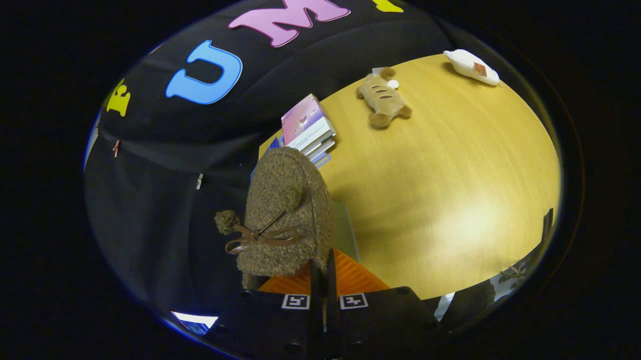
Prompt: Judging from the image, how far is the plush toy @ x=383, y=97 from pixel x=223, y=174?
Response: 1025 millimetres.

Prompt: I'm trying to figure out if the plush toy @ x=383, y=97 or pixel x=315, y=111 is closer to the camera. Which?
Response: The plush toy @ x=383, y=97.

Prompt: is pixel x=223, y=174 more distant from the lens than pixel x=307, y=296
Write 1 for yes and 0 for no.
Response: 1

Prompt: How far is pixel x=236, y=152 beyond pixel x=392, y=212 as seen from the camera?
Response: 529 millimetres.

